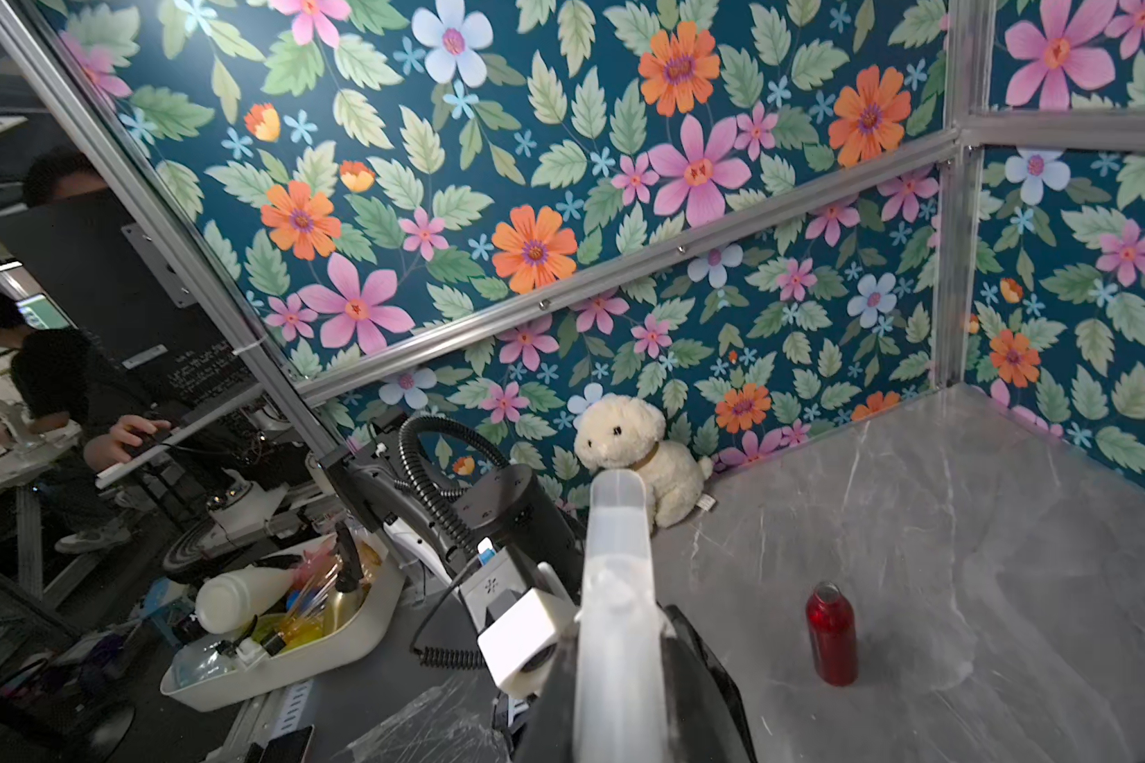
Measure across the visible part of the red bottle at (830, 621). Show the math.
True size ≈ 12.0 cm
Edge pixels: (824, 581), (841, 685)
Size in pixels = √((841 − 824)² + (685 − 581)²) = 105 px
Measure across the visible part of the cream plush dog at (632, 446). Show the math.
True size ≈ 22.7 cm
Edge pixels: (588, 408), (696, 501)
Size in pixels = √((696 − 588)² + (501 − 408)²) = 143 px
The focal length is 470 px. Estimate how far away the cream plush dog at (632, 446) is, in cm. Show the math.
Distance from the camera = focal length × true size ÷ size in pixels = 470 × 22.7 ÷ 143 = 74.6 cm
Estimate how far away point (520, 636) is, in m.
0.197
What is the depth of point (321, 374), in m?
0.670
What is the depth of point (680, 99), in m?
0.598
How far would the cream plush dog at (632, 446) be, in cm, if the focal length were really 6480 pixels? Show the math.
Distance from the camera = focal length × true size ÷ size in pixels = 6480 × 22.7 ÷ 143 = 1028.6 cm
